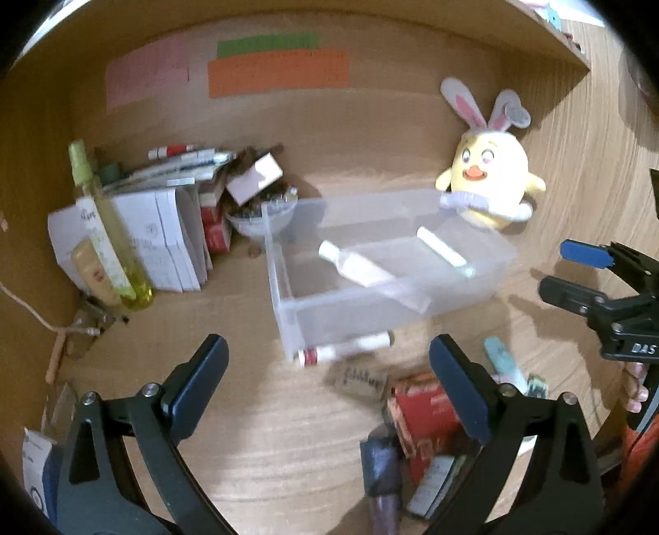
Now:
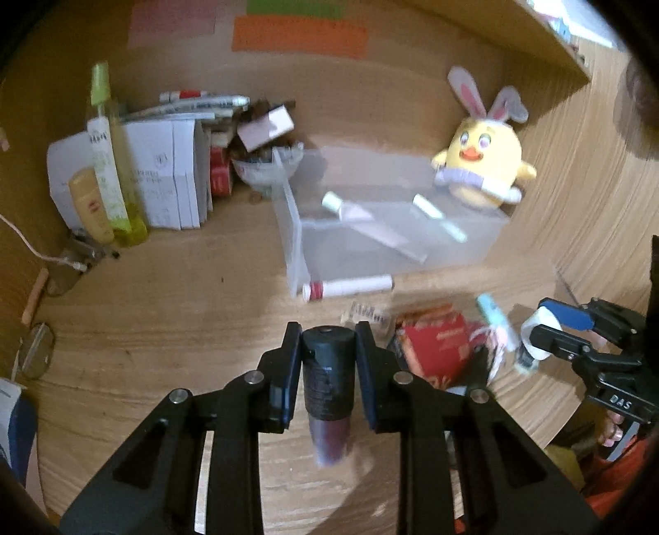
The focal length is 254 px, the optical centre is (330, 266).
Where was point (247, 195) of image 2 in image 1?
[246, 248]
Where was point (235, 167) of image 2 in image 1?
[230, 221]
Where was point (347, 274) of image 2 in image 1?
[341, 336]
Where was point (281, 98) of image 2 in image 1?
[268, 142]
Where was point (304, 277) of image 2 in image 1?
[298, 343]
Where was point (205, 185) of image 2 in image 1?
[201, 246]
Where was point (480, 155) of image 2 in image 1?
[484, 174]
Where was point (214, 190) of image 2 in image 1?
[212, 248]
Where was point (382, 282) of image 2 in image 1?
[379, 340]
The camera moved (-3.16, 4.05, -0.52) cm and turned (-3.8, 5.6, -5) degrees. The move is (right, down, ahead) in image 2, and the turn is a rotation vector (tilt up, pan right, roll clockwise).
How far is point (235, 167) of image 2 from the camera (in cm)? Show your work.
Match in image 1: (230, 221)
Lens distortion: too large to triangulate
Estimated depth ≈ 31.6 cm
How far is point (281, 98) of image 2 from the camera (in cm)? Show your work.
Match in image 1: (268, 142)
Lens distortion: too large to triangulate
Estimated depth ≈ 32.7 cm
